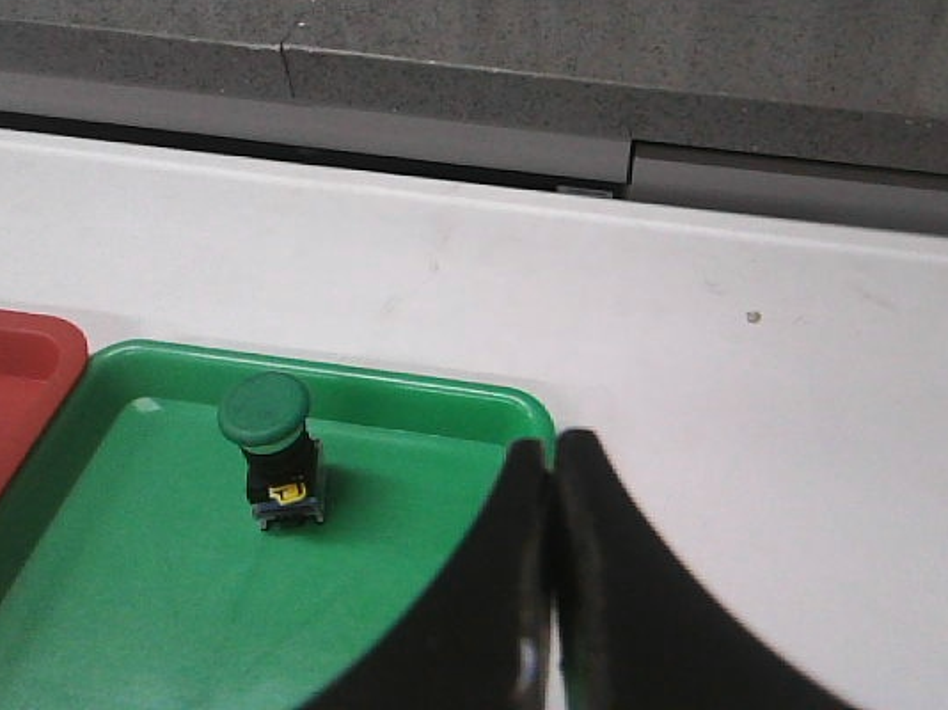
Vertical direction of the green cap at [263, 409] from the green tray at [137, 590] in the frame: up
The vertical direction in the picture that takes the green tray at [137, 590] to the red tray at [36, 354] is up.
The green cap at [263, 409] is placed, relative to the red tray at [36, 354], to the right in this shot.
